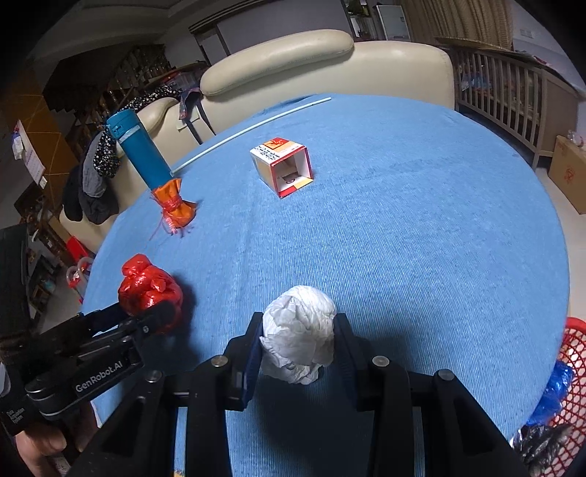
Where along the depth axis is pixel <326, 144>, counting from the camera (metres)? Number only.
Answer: 0.329
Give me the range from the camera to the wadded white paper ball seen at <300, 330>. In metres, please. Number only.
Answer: 0.101
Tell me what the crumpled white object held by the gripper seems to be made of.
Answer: It seems to be made of thin plastic or paper, scrunched into a wad.
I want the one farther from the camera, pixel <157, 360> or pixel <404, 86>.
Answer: pixel <404, 86>
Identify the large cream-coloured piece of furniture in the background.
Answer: A sofa
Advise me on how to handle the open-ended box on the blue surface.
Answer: Grip it gently by its outer sides, since the hollow box could be crushed by a hard squeeze.
